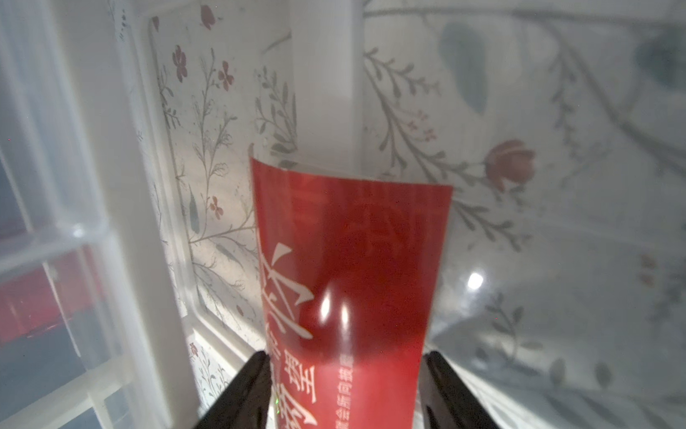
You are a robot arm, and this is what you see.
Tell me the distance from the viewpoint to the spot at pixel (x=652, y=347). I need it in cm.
Roughly 6.3 cm from the viewpoint.
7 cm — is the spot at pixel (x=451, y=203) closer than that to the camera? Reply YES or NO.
NO
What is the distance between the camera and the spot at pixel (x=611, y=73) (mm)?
55 mm or so.
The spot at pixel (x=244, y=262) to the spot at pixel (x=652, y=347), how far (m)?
Straight line: 0.169 m.
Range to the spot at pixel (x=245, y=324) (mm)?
Somewhere near 193 mm.
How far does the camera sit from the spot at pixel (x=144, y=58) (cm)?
17.7 cm or so.
